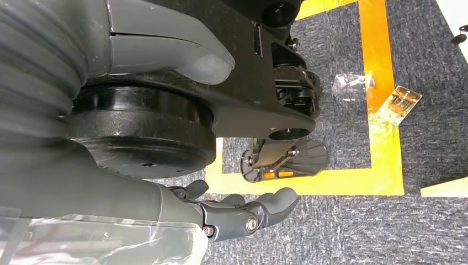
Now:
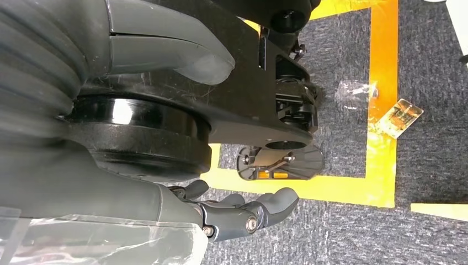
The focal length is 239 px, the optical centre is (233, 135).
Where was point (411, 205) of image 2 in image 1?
[421, 190]
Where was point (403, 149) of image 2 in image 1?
[406, 135]
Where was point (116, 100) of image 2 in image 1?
[117, 88]
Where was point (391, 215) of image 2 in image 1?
[401, 203]
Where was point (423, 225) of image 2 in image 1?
[436, 210]
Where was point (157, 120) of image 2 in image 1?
[159, 105]
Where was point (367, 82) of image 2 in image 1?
[362, 73]
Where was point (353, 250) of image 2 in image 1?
[367, 242]
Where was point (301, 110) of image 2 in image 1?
[301, 95]
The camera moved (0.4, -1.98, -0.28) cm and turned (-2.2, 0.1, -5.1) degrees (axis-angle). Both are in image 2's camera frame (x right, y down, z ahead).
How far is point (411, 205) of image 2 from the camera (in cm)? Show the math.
In image 1: (421, 190)
Lens distortion: small
With the camera's turn undone = (421, 190) rotated by (2.2, -0.1, 5.1) degrees = (413, 197)
Parallax in y = 197 - 205 = -8 px, too small to triangulate
Estimated depth ≈ 55.9 cm
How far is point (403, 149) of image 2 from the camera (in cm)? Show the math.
In image 1: (406, 135)
Lens distortion: small
With the camera's turn undone = (406, 135) rotated by (2.2, -0.1, 5.1) degrees = (405, 141)
Parallax in y = 141 - 149 = -8 px, too small to triangulate
Estimated depth ≈ 62.0 cm
